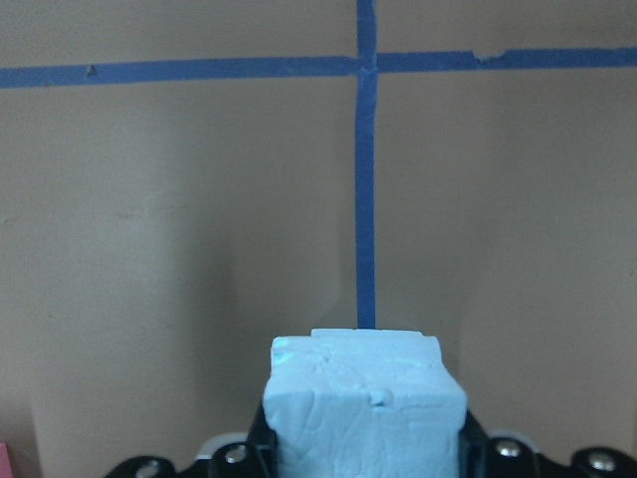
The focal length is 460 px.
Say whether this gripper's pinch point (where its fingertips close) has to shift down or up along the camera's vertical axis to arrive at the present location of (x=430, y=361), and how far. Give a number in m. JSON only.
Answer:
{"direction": "up", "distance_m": 0.019}

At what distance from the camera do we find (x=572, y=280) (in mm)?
254

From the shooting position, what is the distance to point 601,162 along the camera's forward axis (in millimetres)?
244

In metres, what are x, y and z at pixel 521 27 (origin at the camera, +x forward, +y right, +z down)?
(0.232, 0.101, -0.108)

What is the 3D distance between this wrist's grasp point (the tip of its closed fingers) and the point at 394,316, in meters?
0.10

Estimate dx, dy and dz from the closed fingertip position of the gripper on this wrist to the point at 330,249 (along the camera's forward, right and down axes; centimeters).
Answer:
(8.9, -0.7, -5.3)

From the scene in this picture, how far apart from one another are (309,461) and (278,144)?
0.17 meters

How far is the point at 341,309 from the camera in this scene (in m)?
0.26

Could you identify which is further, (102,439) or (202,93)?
(102,439)

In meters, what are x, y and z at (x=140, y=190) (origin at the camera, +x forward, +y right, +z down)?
(0.243, -0.095, -0.026)

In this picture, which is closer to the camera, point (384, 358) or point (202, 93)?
point (384, 358)

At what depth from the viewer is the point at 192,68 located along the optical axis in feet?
0.77

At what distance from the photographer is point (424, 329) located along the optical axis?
0.26 metres

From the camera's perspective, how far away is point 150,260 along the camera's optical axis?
0.25 metres

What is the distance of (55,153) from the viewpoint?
0.786 ft

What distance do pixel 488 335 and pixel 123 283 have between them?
203mm

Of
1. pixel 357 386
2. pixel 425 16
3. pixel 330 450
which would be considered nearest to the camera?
pixel 330 450

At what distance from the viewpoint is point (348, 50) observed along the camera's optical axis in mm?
233

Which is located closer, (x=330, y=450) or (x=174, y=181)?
(x=330, y=450)

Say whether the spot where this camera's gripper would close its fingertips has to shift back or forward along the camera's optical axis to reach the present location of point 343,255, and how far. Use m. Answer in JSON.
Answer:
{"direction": "forward", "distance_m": 0.090}

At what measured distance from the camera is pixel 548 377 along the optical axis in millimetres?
263

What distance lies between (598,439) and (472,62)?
0.748 feet

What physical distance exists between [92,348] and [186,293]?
0.205 ft

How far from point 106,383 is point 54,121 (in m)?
0.14

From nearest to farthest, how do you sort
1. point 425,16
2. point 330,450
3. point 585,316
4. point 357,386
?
point 330,450 → point 357,386 → point 425,16 → point 585,316

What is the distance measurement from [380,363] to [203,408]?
157 millimetres

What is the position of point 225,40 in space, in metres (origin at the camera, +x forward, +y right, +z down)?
(0.232, -0.048, -0.101)
